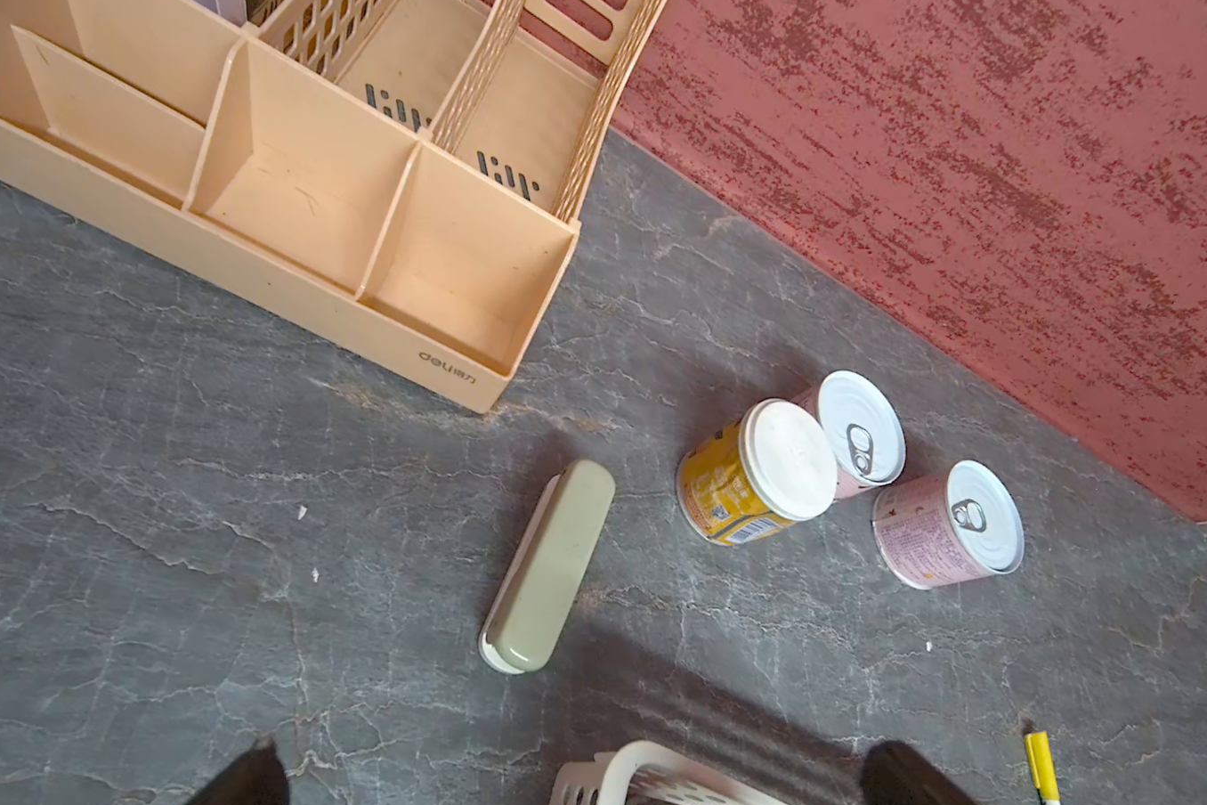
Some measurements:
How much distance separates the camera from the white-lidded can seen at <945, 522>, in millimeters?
403

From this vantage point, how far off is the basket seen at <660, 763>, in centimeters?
23.2

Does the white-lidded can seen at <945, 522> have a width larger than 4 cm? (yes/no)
yes

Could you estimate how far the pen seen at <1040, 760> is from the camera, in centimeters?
43.0

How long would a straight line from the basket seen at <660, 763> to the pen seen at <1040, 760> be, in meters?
0.375

